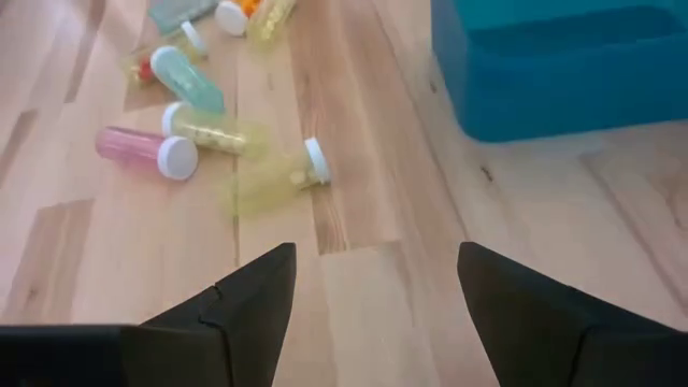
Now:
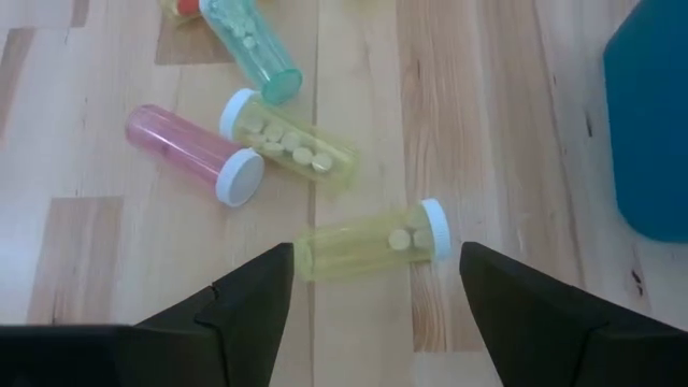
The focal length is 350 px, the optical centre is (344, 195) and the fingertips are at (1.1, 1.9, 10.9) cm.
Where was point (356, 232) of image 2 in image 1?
[267, 180]
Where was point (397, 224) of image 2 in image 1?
[294, 167]
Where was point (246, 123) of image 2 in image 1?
[180, 122]
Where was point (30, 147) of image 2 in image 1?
[26, 180]
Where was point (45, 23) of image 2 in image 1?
[46, 104]
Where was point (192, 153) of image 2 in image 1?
[141, 147]
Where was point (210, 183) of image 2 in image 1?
[153, 162]
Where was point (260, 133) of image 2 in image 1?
[193, 131]
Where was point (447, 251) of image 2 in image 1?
[325, 170]
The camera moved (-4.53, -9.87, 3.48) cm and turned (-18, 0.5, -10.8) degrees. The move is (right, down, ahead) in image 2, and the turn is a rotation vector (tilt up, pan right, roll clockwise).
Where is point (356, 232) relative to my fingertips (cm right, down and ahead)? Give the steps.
Same point in image 1: (267, 180)
Lens distortion: small
With the camera's turn undone = (267, 180) rotated by (18, -0.5, 10.8) degrees = (273, 49)
Parallax in y = 49 - 232 = -183 px
Pixels from centre = 49 - 195 = -146 px
Depth = (focal length * move down - pixels from centre * move ahead) / parallax = (350 * (-9.87) - (-146) * 3.48) / (-183) = (-3454.5 - (-508.08)) / (-183) = -2946.42 / (-183) = 16.1 cm
Right of the camera = (x - centre x) * depth / focal length = (356 - 344) * 16.1 / 350 = 0.6 cm
Down from the camera = (y - centre y) * depth / focal length = (232 - 195) * 16.1 / 350 = 1.7 cm
From the fingertips = (right, down, depth) - fingertips = (0.6, 1.7, 16.1) - (1.1, 1.9, 10.9) = (-0.5, -0.2, 5.2) cm
Would closing now pinch that exact spot? no
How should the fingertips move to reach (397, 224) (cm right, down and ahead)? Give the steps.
Same point in image 1: (294, 167)
Lens distortion: small
With the camera's turn undone = (294, 167) rotated by (18, -0.5, 10.8) degrees = (304, 40)
Parallax in y = 40 - 224 = -184 px
Pixels from centre = 40 - 195 = -155 px
Depth = (focal length * move down - pixels from centre * move ahead) / parallax = (350 * (-9.87) - (-155) * 3.48) / (-184) = (-3454.5 - (-539.4)) / (-184) = -2915.1 / (-184) = 15.8 cm
Right of the camera = (x - centre x) * depth / focal length = (397 - 344) * 15.8 / 350 = 2.4 cm
Down from the camera = (y - centre y) * depth / focal length = (224 - 195) * 15.8 / 350 = 1.3 cm
From the fingertips = (right, down, depth) - fingertips = (2.4, 1.3, 15.8) - (1.1, 1.9, 10.9) = (1.3, -0.6, 4.9) cm
Would closing now pinch that exact spot? no
